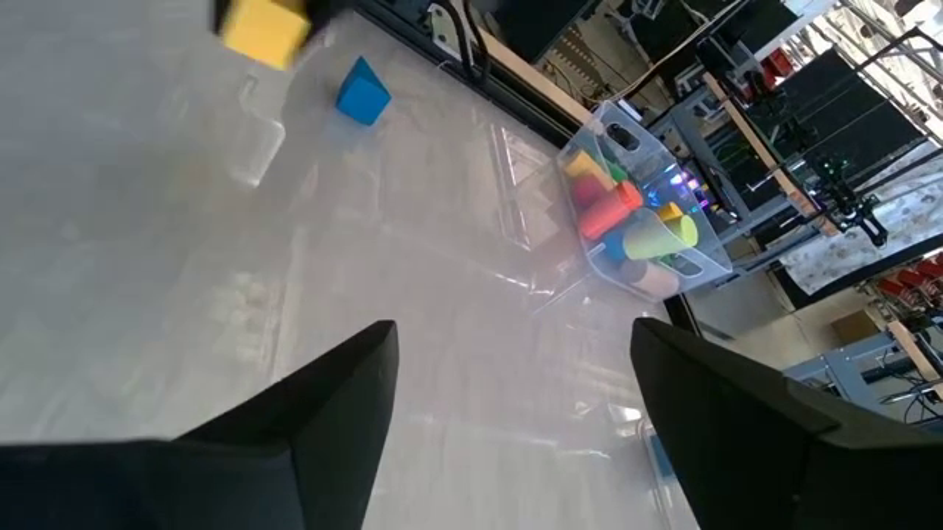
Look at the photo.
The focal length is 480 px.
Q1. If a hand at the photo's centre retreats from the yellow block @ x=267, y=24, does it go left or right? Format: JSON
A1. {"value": "right"}

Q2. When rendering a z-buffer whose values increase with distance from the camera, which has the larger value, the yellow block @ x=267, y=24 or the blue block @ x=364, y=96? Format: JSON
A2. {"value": "the blue block"}

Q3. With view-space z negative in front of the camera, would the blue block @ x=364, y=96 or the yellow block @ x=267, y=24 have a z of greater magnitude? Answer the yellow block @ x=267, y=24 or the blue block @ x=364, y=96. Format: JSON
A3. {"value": "the blue block"}

